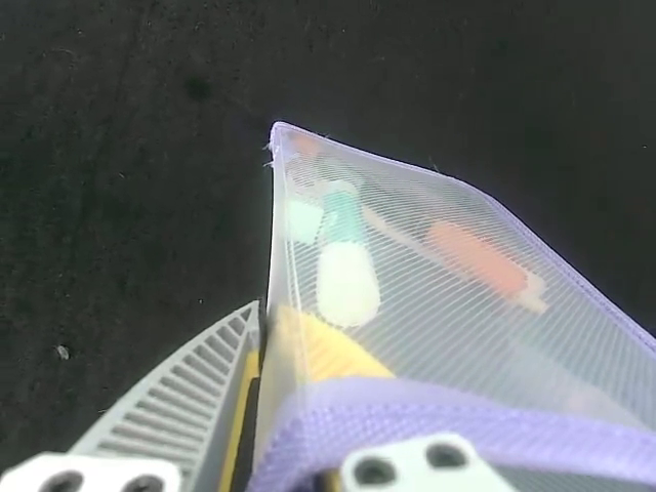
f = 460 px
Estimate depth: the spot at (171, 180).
Around 24.8 cm.

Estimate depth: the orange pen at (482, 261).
Around 24.6 cm.

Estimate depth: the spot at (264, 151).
Around 25.6 cm.

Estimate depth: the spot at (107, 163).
Around 24.2 cm.

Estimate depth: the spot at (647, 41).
Around 28.6 cm.

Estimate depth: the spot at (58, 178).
Around 23.8 cm.

